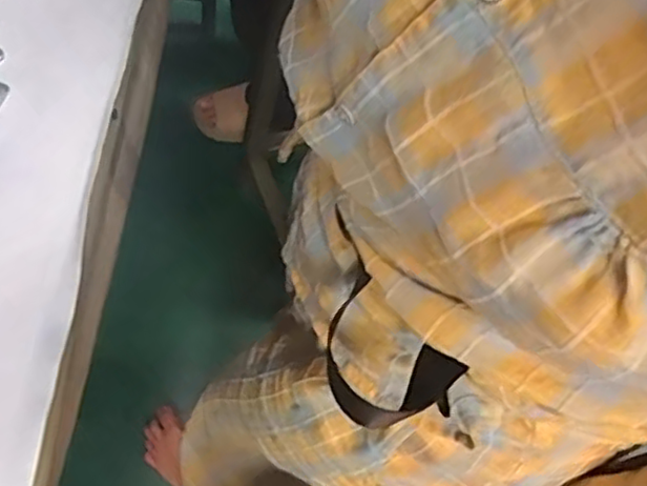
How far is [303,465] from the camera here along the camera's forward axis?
0.528 metres

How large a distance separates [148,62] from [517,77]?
0.377 metres

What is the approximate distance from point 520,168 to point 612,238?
0.032 m

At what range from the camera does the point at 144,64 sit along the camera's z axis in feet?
1.699

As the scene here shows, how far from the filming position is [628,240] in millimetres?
203

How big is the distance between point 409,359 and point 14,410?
0.726 feet

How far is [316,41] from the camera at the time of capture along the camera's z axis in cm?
33.1

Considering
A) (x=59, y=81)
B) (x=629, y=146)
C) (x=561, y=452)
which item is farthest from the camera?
(x=59, y=81)

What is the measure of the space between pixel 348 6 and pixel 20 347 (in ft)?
0.848

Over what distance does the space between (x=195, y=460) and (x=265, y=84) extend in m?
0.603

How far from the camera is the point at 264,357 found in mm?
573

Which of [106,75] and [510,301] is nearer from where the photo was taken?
[510,301]

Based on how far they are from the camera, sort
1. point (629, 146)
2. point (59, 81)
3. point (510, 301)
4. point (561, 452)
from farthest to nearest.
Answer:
1. point (59, 81)
2. point (561, 452)
3. point (510, 301)
4. point (629, 146)

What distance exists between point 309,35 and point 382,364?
0.604 ft

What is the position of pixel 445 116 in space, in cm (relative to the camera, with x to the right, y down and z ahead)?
(3.7, -4.0, 23.2)

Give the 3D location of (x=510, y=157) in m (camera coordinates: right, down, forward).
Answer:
(0.054, -0.026, 0.223)

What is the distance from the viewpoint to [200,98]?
1331mm

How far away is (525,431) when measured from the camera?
15.40 inches

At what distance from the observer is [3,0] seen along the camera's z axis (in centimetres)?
47.7

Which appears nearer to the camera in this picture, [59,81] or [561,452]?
[561,452]

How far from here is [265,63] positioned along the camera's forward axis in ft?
3.599

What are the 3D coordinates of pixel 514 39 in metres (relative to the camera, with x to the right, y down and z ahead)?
(0.055, -0.060, 0.222)
